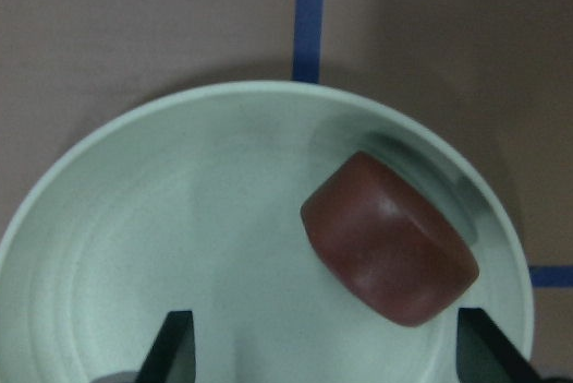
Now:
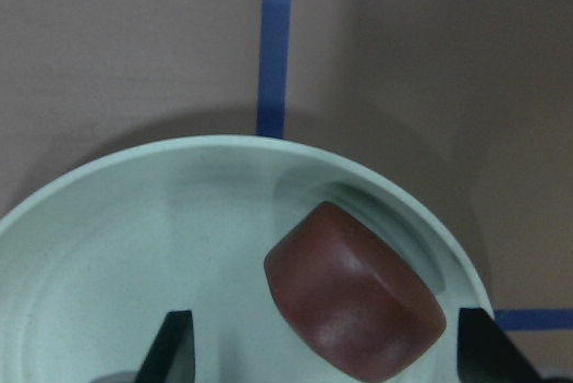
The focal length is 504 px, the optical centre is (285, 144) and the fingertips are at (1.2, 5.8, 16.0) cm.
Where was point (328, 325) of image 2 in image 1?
[365, 266]
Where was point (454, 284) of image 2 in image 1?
[488, 236]
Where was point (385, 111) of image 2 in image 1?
[419, 64]
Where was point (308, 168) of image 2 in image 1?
[344, 117]
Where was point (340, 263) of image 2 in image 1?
[376, 206]
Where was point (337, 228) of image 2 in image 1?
[372, 175]
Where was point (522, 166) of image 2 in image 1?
[555, 121]
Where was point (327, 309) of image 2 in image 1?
[364, 251]
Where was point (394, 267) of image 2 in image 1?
[429, 213]
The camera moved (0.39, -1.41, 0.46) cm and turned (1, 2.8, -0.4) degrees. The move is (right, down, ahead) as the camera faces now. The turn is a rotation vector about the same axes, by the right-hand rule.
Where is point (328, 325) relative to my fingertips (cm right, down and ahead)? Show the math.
In image 1: (365, 266)
Lens distortion: small
Without the rotation = (365, 266) rotated by (-1, -2.8, 0.4) degrees = (339, 275)
Disparity in y = 275 - 325 = -50 px
Pixels from centre = 275 - 144 = 131 px
Depth = (focal length * move down - pixels from centre * move ahead) / disparity = (504 * (-1.41) - 131 * 0.46) / (-50) = (-710.64 - 60.26) / (-50) = -770.9 / (-50) = 15.4 cm
Right of the camera = (x - centre x) * depth / focal length = (328 - 285) * 15.4 / 504 = 1.3 cm
Down from the camera = (y - centre y) * depth / focal length = (325 - 144) * 15.4 / 504 = 5.5 cm
Offset = (right, down, depth) - fingertips = (1.3, 5.5, 15.4) - (1.2, 5.8, 16.0) = (0.1, -0.3, -0.6) cm
Would the fingertips close on that exact spot? yes
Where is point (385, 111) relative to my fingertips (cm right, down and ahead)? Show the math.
In image 1: (419, 64)
Lens distortion: small
Without the rotation = (419, 64) rotated by (-1, -2.8, 0.4) degrees = (393, 75)
Disparity in y = 75 - 111 = -36 px
Pixels from centre = 75 - 144 = -69 px
Depth = (focal length * move down - pixels from centre * move ahead) / disparity = (504 * (-1.41) - (-69) * 0.46) / (-36) = (-710.64 - (-31.74)) / (-36) = -678.9 / (-36) = 18.9 cm
Right of the camera = (x - centre x) * depth / focal length = (385 - 285) * 18.9 / 504 = 3.7 cm
Down from the camera = (y - centre y) * depth / focal length = (111 - 144) * 18.9 / 504 = -1.2 cm
Offset = (right, down, depth) - fingertips = (3.7, -1.2, 18.9) - (1.2, 5.8, 16.0) = (2.5, -7.0, 2.9) cm
Would the fingertips close on that exact spot? no
